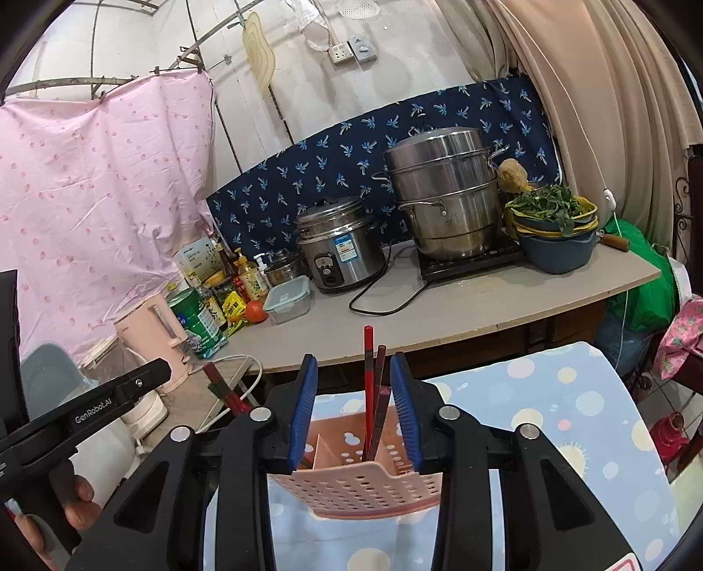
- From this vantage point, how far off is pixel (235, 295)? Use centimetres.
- ~93.2 centimetres
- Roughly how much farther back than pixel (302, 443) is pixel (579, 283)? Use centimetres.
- ~36.6 centimetres
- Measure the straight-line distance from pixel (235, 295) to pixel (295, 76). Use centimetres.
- ~95.0 centimetres
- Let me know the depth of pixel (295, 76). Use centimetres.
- ~85.6 centimetres
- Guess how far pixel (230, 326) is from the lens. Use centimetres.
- ~87.3 centimetres
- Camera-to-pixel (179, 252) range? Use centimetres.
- ~93.1 centimetres
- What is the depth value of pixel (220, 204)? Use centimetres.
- ~107.5 centimetres
